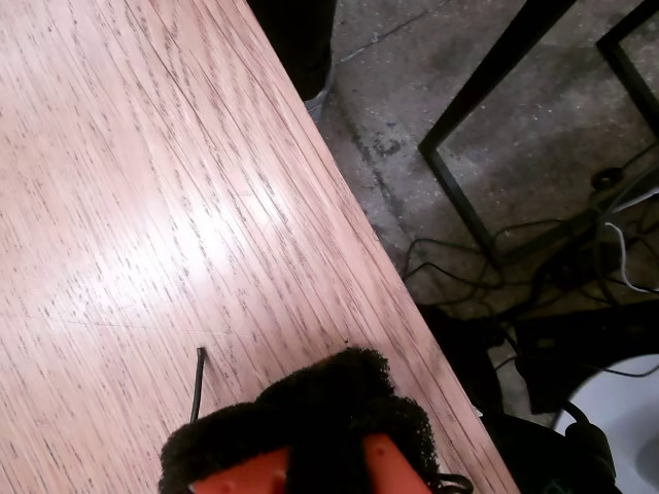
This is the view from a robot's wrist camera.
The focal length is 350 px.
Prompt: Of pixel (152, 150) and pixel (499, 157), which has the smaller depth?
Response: Pixel (152, 150).

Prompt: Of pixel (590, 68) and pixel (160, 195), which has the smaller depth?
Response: Pixel (160, 195).

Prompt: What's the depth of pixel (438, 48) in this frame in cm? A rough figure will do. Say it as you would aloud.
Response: Eighty-five centimetres.

